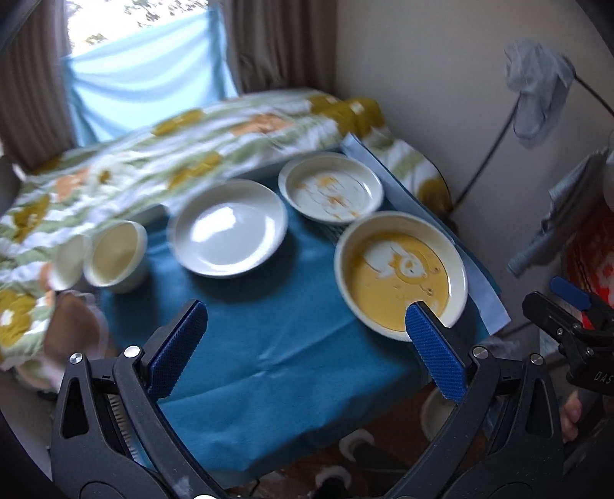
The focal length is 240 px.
Q: Does point column 367, row 129 appear deeper in the image than point column 358, row 409? (Y/N)
A: Y
Q: Distance from point column 497, row 321 to point column 155, row 230? In cm, please. Round it. Leave out the unit.
A: 58
Q: Tell me the distance between the camera and point column 397, row 175. In cm, please. Round it. Leave out the unit.
A: 77
Q: Now find how far point column 367, row 129 is from point column 140, row 351. In cm, please. Round it. Leave out the unit.
A: 94
